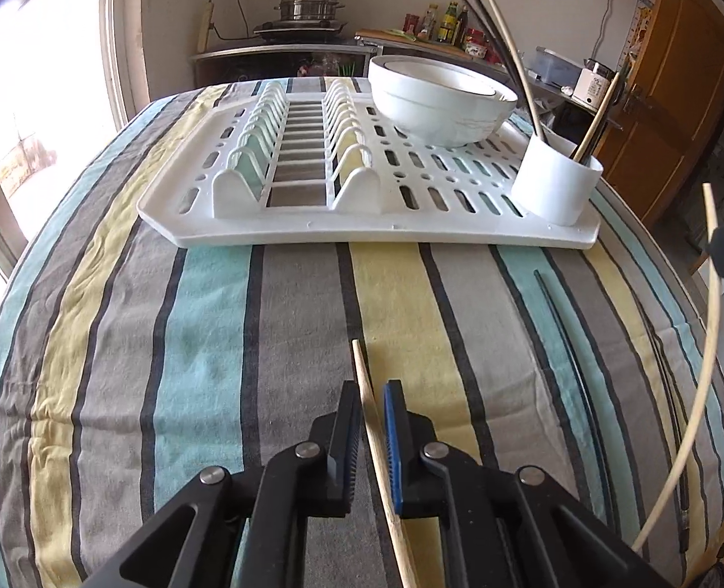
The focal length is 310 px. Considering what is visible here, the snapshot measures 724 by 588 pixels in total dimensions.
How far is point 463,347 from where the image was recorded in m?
0.154

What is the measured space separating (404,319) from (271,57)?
1.370 metres

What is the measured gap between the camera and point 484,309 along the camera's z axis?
0.170m

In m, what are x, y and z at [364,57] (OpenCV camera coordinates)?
(-0.003, -0.881, 0.908)

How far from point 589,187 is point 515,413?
18.9 centimetres

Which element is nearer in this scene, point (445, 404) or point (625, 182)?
point (445, 404)

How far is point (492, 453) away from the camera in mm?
120

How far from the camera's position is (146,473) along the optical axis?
9.5 cm

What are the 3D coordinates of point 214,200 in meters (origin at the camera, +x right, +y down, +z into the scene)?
(-0.090, -0.058, 0.169)

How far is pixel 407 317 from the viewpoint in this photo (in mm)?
161

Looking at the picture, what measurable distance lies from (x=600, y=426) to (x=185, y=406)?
221mm

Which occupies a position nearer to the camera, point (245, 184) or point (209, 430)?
point (209, 430)

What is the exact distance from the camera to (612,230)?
26.4 centimetres

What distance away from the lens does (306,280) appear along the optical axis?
0.554 ft

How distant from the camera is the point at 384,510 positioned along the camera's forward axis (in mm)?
103

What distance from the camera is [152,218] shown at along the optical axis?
0.165 metres

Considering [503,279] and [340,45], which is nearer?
[503,279]

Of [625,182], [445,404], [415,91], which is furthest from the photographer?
[625,182]

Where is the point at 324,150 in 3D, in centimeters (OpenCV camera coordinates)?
(-3.3, -12.6, 24.9)

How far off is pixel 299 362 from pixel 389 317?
0.169 feet

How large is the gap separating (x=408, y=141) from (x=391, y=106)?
0.046m

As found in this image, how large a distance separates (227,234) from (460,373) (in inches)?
5.77

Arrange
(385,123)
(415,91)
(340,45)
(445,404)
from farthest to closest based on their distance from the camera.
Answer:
1. (340,45)
2. (385,123)
3. (415,91)
4. (445,404)
